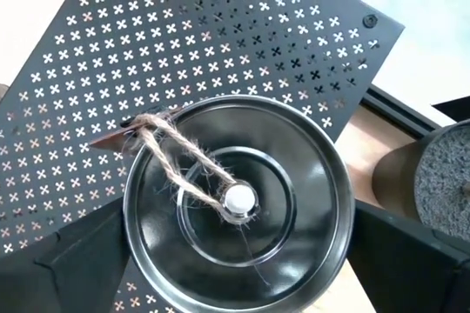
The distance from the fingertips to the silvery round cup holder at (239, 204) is 2.0 cm.
